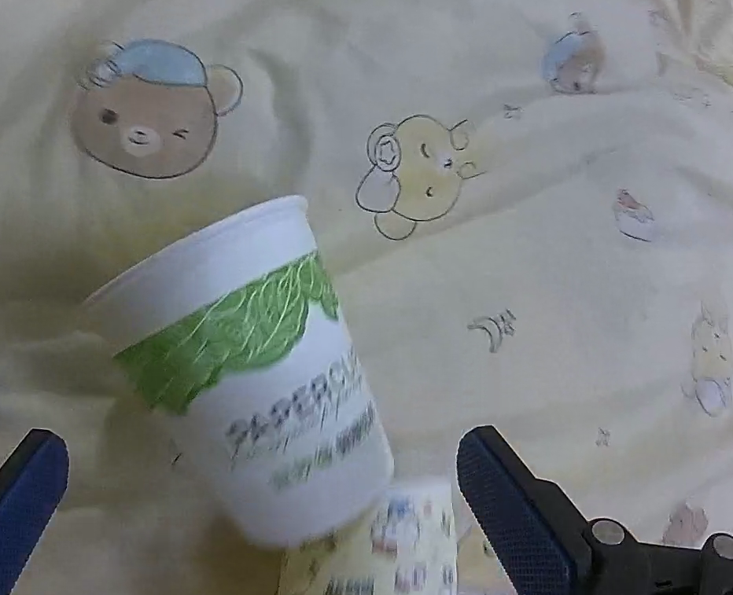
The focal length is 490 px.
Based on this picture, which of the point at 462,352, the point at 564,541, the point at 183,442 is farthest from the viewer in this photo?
the point at 462,352

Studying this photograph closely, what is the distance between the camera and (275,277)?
0.109 m

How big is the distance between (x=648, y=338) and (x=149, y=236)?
22.9 cm

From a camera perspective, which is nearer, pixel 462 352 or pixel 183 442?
pixel 183 442

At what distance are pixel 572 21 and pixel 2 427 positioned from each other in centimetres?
31.3

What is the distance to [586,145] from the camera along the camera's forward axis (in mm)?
211

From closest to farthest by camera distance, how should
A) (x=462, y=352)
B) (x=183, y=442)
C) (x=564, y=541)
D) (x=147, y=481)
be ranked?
(x=564, y=541) < (x=183, y=442) < (x=147, y=481) < (x=462, y=352)

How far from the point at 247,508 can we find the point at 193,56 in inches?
5.56

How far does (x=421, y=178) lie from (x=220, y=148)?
0.077 metres

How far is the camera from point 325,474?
11.5 centimetres

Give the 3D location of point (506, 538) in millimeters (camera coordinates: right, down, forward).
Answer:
(31, 49, 89)

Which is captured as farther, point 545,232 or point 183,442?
point 545,232

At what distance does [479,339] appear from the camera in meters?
0.190

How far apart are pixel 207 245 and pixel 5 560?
0.079 m

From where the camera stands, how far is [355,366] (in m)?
0.129

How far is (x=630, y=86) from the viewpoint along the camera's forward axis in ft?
0.750

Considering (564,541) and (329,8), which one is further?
(329,8)

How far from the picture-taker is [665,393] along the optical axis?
216mm

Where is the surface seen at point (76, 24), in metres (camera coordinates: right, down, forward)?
(-0.097, -0.099, 0.129)

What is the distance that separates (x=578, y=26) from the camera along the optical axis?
0.208 meters

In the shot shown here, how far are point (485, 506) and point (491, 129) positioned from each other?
149 millimetres

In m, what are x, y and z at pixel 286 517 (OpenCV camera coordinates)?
(-0.019, 0.057, 0.115)

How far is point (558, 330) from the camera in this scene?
0.654ft
